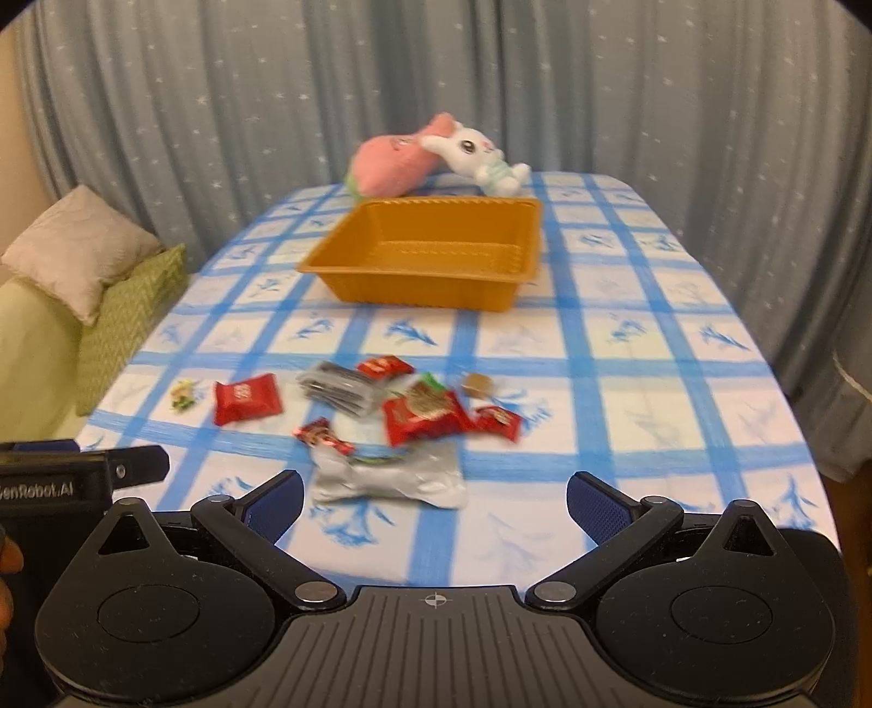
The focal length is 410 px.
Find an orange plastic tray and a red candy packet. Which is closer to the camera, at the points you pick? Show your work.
Orange plastic tray: at (431, 251), depth ≈ 56.1 cm
Red candy packet: at (497, 421), depth ≈ 32.1 cm
Depths: 32.1 < 56.1
Closer to the camera: red candy packet
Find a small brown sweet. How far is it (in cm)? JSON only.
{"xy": [477, 384], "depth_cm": 35.5}
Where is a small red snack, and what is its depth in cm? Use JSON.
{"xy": [246, 399], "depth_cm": 35.3}
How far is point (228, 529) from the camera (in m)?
0.072
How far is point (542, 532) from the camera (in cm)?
25.8
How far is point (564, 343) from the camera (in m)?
0.398
